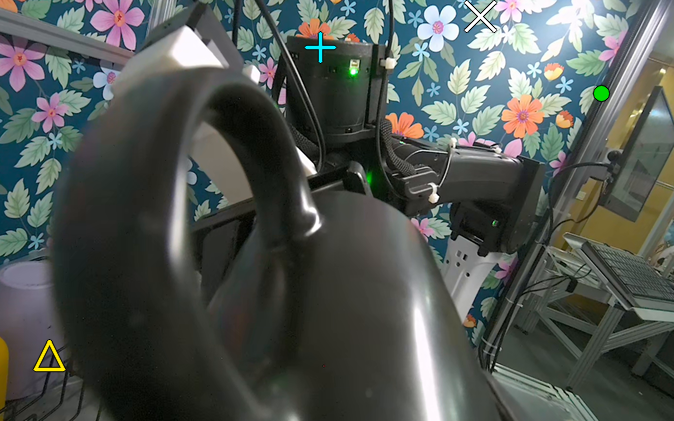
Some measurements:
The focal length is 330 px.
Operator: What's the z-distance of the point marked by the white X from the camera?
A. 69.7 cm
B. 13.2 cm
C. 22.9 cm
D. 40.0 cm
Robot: A. 69.7 cm
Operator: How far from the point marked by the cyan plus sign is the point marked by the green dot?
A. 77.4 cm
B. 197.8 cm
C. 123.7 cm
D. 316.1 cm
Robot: A. 77.4 cm
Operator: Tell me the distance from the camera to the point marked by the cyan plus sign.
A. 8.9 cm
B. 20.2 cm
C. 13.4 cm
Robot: B. 20.2 cm
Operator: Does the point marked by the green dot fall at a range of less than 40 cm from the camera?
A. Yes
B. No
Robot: B. No
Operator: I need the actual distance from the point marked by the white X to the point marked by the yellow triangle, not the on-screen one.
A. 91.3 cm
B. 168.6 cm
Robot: A. 91.3 cm
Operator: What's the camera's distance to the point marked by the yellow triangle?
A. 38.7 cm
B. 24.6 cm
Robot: A. 38.7 cm
